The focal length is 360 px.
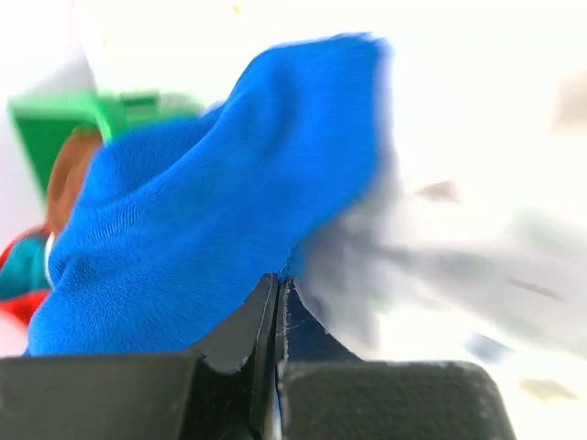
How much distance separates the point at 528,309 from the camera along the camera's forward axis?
0.390 feet

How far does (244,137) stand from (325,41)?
0.163 ft

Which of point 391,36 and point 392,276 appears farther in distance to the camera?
point 392,276

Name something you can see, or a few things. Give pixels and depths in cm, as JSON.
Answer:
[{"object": "plain royal-blue soft cloth towel", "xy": [202, 211], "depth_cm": 15.8}]

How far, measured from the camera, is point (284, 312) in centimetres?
10.1

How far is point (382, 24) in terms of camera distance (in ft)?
0.40

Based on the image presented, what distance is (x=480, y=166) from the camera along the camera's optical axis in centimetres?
11.4

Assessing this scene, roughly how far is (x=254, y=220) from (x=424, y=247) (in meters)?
0.07

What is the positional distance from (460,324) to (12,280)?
394 millimetres

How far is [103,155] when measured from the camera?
162 millimetres

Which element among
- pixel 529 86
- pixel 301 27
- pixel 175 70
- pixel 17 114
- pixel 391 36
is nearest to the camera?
pixel 529 86

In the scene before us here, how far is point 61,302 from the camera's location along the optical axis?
0.15m

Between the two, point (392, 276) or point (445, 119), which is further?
point (392, 276)

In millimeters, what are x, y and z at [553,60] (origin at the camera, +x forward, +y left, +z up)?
(92, -66, 42)

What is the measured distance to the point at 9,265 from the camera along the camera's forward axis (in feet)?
1.12

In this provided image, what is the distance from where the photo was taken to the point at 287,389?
3.1 centimetres

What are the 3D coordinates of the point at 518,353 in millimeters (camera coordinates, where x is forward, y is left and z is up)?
(127, -79, -47)

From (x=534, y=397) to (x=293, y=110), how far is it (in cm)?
14.2
